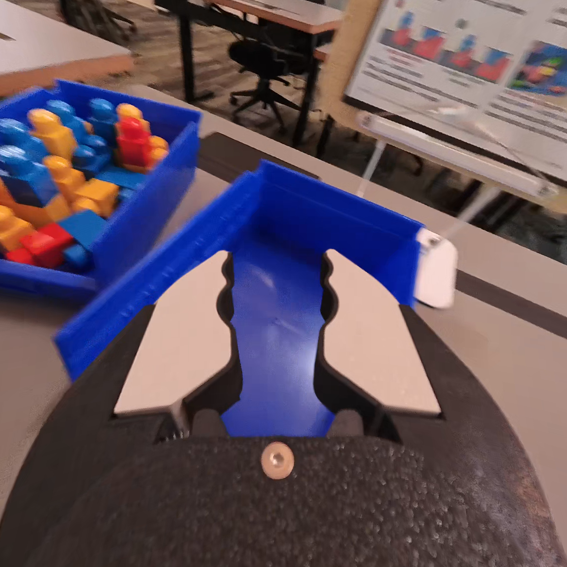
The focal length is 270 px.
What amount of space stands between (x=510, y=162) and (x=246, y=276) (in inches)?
12.27

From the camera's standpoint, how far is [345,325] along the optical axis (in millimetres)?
85

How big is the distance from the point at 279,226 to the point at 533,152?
0.283 metres

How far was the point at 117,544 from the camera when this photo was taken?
0.041m

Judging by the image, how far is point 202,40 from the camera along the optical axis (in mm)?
3385

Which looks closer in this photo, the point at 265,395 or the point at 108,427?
the point at 108,427

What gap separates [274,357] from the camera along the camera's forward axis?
0.290m

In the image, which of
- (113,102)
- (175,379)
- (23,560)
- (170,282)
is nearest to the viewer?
(23,560)

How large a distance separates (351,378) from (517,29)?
1.177ft

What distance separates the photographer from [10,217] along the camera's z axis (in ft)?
0.884

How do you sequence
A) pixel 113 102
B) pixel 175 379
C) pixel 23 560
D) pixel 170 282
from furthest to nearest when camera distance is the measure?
1. pixel 113 102
2. pixel 170 282
3. pixel 175 379
4. pixel 23 560

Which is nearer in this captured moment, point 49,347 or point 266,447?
point 266,447

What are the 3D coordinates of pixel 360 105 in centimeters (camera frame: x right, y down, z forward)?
(8.8, -20.7, 30.6)

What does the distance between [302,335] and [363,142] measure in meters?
2.445

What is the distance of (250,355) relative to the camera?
0.287 meters

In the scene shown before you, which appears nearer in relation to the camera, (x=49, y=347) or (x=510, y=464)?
(x=510, y=464)

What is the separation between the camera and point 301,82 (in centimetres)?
301.2

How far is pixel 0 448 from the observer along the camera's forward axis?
0.207 m

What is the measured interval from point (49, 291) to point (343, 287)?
286 mm

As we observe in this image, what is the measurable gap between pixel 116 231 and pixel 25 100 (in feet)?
0.885

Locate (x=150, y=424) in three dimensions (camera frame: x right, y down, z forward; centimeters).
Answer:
(-2.9, 3.1, 6.0)

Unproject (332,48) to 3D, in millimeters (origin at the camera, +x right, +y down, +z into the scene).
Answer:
(56, -267, 295)

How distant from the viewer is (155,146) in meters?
0.385
